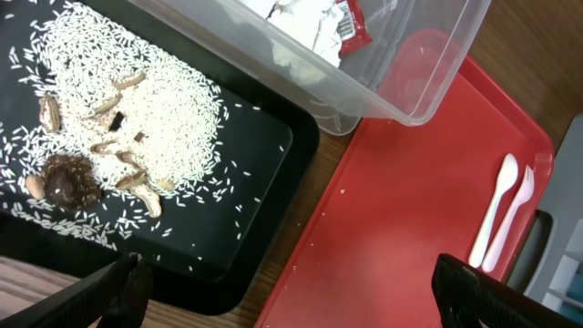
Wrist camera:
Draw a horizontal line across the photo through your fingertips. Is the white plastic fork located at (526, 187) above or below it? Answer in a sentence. In the photo, the white plastic fork located at (526, 187) is above the fingertips.
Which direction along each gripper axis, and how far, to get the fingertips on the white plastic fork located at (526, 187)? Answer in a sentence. In the end effector's own frame, reaching the white plastic fork located at (526, 187) takes a move of 12.6 in right, 5.2 in down and 10.9 in forward.
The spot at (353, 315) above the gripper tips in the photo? No.
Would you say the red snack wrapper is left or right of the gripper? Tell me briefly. Hmm, right.
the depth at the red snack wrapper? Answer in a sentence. The camera is 11.3 in from the red snack wrapper.
